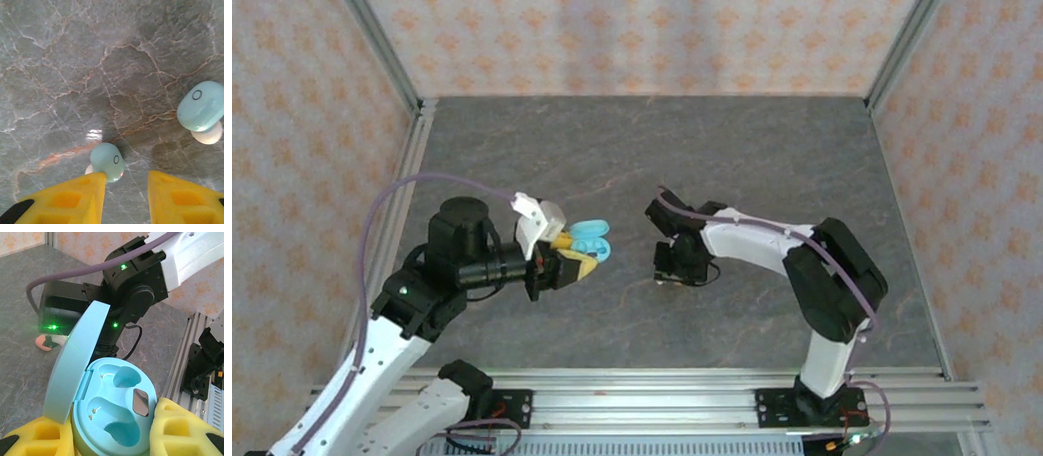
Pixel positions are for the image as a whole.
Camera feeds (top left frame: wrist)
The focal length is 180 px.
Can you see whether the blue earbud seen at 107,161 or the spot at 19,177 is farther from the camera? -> the spot at 19,177
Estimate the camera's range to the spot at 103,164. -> roughly 9.3 cm
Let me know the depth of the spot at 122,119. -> roughly 9.1 cm
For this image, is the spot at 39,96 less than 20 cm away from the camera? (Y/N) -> Y
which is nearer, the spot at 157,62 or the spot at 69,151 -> the spot at 157,62
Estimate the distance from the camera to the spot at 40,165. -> roughly 12.2 cm
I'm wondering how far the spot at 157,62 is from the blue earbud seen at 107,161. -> roughly 5.4 cm
